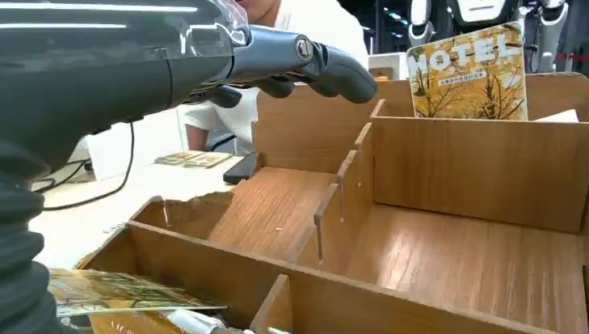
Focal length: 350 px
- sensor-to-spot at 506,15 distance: 1.7 metres
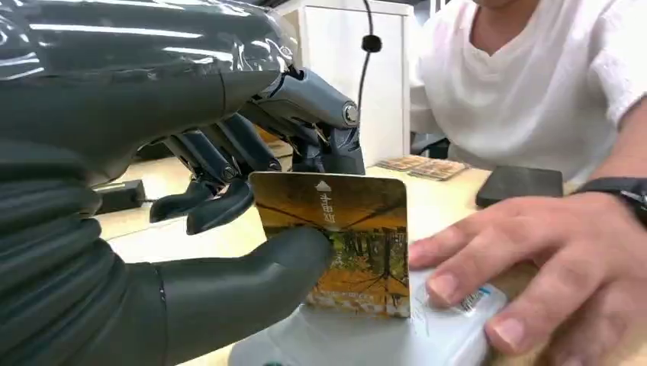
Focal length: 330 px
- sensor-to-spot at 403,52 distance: 0.5 metres
